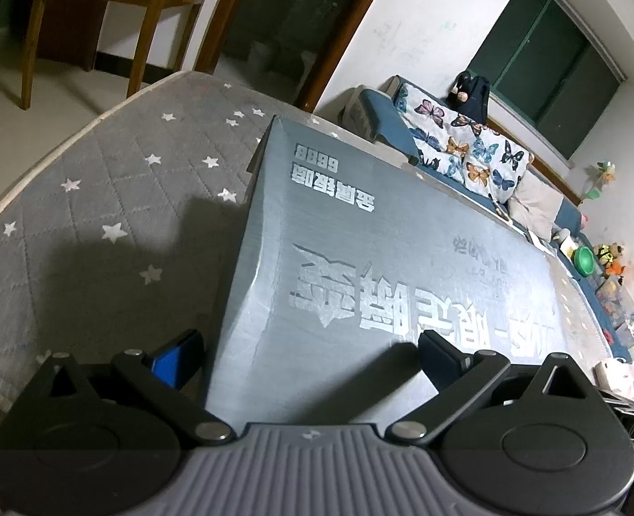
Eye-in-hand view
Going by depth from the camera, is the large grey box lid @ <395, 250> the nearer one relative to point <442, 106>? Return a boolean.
true
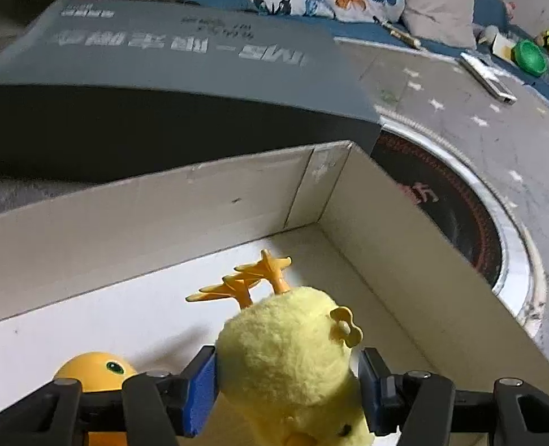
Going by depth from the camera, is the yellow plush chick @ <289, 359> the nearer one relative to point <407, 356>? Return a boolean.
true
